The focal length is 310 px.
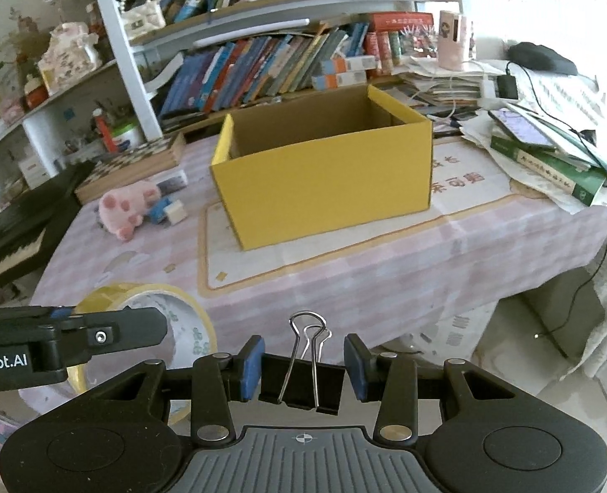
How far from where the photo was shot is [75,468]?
0.110 ft

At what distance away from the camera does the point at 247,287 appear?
326mm

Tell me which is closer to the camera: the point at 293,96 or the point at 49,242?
the point at 49,242

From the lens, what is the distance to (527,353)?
0.851 m

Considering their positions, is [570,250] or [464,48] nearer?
[570,250]

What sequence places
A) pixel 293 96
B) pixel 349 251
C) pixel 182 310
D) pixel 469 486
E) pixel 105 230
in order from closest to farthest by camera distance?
1. pixel 469 486
2. pixel 182 310
3. pixel 349 251
4. pixel 105 230
5. pixel 293 96

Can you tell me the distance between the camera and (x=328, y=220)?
0.356 meters

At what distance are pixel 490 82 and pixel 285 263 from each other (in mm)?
678

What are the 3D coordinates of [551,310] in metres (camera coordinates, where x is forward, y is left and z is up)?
(0.834, -0.883, -0.211)

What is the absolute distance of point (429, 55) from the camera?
737mm

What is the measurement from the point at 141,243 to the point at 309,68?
659 millimetres

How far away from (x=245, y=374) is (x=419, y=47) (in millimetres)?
951

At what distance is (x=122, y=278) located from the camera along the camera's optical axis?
15.00 inches

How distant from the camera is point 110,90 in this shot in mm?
816

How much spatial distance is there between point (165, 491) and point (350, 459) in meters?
0.032

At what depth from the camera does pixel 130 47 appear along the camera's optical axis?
0.571 m

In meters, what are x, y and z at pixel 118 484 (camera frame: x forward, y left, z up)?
(0.033, 0.031, -0.038)

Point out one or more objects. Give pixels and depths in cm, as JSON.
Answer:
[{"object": "box", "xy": [325, 183], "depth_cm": 32.5}]
